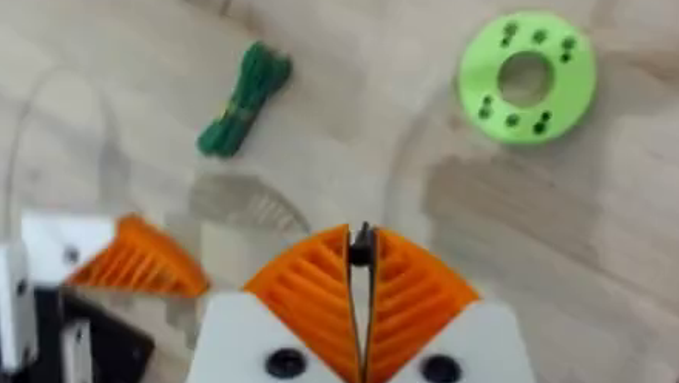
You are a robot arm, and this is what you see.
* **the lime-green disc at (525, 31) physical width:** 9 cm
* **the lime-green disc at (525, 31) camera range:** 38 cm
